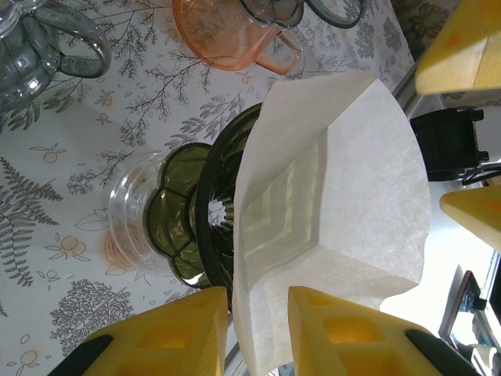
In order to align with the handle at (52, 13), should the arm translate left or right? left
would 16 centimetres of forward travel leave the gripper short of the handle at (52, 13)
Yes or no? no
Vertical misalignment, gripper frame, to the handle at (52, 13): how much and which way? up by 8.6 centimetres
